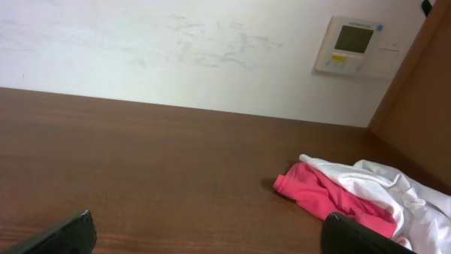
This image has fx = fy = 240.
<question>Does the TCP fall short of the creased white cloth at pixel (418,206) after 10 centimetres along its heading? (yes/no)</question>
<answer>Yes.</answer>
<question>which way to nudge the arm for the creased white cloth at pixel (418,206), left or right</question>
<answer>I'm going with right.</answer>
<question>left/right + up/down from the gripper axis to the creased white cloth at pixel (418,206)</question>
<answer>The gripper should go 29.5 centimetres right and 16.2 centimetres down.</answer>
